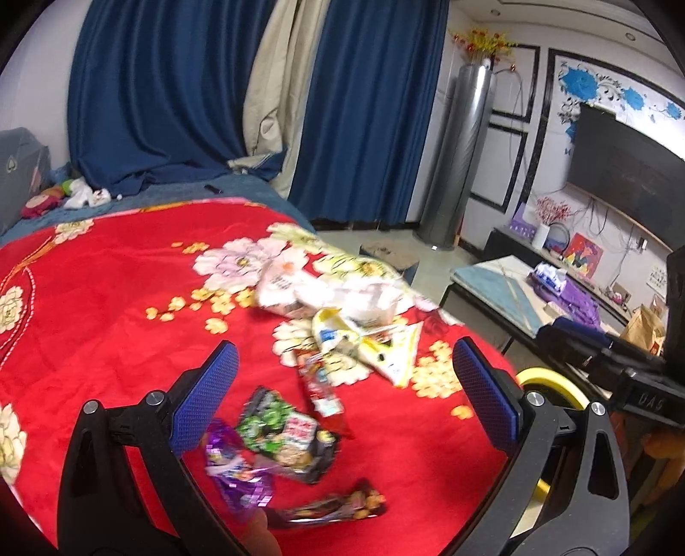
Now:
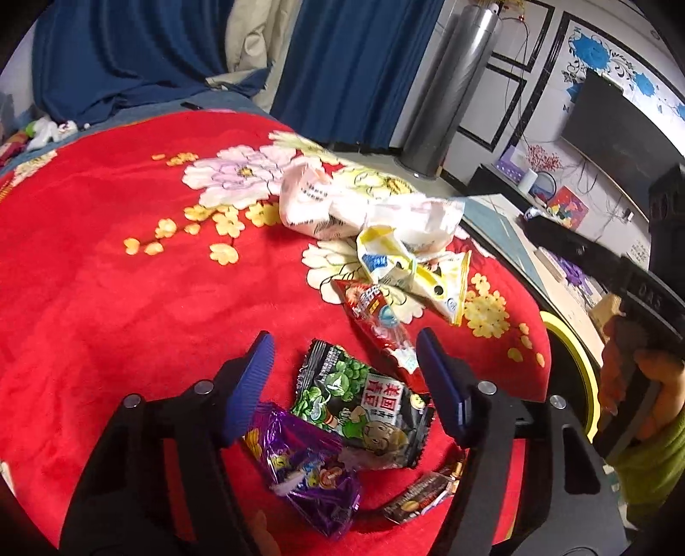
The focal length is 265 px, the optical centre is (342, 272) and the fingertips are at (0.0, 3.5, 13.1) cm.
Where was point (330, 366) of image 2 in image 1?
[266, 404]
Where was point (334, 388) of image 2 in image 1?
[267, 419]
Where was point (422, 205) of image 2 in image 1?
[368, 287]
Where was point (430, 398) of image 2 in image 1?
[338, 437]
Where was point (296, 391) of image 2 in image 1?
[240, 418]
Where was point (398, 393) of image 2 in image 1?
[311, 428]
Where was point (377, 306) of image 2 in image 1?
[317, 368]
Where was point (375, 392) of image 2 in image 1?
[294, 425]
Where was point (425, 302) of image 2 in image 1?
[371, 367]
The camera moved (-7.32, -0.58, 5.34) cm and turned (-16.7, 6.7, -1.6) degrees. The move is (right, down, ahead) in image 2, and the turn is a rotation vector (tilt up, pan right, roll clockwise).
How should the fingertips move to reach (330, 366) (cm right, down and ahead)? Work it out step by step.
In image 1: (266, 404)
Lens distortion: too large to triangulate
Estimated depth ≈ 13.3 cm
Right of the camera ≈ -0.6 cm
Down from the camera ≈ 5.0 cm
Offset = (right, down, depth) - fingertips = (-0.6, 5.0, 13.3) - (0.0, 3.5, 13.1) = (-0.6, 1.5, 0.2) cm
Is that point where the fingertips would close? maybe
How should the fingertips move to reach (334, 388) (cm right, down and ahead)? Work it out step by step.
In image 1: (267, 419)
Lens distortion: too large to triangulate
Estimated depth ≈ 12.7 cm
Right of the camera ≈ -0.4 cm
Down from the camera ≈ 6.0 cm
Offset = (right, down, depth) - fingertips = (-0.4, 6.0, 12.7) - (0.0, 3.5, 13.1) = (-0.4, 2.5, -0.4) cm
Is that point where the fingertips would close? no
